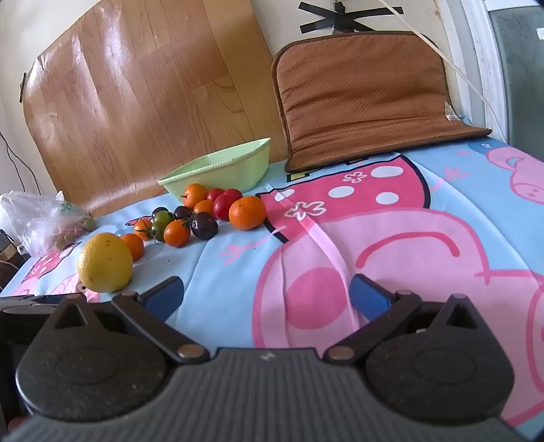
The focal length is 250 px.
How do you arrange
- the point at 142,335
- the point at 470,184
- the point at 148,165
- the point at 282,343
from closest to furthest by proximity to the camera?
the point at 142,335, the point at 282,343, the point at 470,184, the point at 148,165

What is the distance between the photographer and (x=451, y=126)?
0.347 meters

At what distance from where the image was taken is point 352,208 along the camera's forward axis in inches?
8.89

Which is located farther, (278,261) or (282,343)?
(278,261)

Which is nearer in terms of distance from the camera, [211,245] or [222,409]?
[222,409]

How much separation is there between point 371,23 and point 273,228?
0.464 meters

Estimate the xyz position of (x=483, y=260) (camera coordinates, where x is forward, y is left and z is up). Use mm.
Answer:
(117, -140, -27)

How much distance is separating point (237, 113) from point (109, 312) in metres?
0.487

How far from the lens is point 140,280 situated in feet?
0.763

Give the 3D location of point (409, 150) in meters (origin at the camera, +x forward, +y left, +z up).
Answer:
(0.307, -0.200, 0.097)

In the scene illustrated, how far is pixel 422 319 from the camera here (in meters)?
0.074

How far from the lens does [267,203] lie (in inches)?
11.74

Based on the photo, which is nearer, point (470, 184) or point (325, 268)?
point (325, 268)

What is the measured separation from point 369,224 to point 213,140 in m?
0.422

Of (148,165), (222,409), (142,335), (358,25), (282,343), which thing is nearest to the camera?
(222,409)

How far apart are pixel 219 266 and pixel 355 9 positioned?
524 millimetres

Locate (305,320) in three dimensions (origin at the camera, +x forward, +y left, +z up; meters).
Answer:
(0.138, -0.022, -0.058)

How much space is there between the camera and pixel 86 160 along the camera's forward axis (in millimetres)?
565

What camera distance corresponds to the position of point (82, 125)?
0.510 metres

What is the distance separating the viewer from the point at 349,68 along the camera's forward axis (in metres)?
0.401

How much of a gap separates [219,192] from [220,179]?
2.8 cm

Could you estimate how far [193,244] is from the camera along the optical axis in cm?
26.3

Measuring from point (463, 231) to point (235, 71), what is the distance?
1.523 feet
